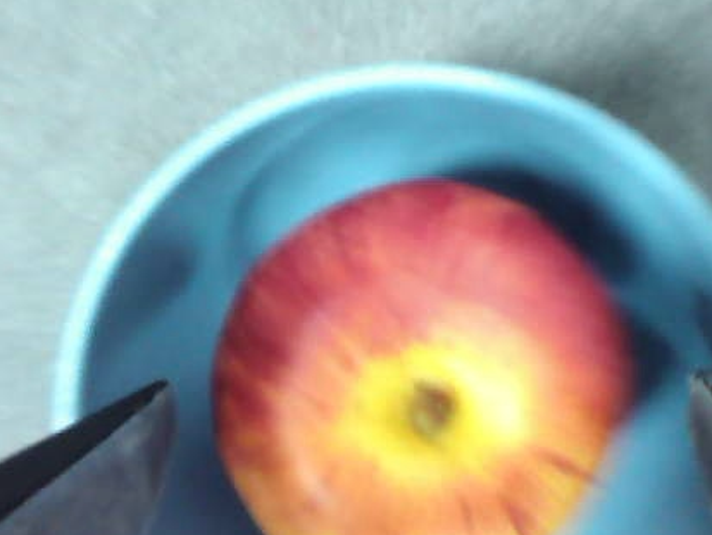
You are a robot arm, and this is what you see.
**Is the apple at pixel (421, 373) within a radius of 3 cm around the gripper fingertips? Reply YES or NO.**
YES

